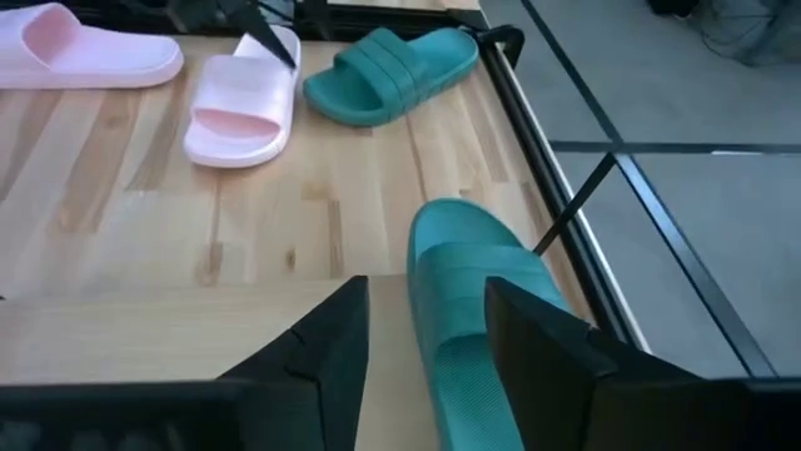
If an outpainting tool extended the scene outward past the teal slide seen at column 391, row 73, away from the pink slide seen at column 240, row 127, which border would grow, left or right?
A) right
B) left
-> A) right
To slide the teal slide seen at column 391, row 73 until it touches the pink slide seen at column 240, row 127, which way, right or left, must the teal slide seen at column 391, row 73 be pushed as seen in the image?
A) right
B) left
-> B) left
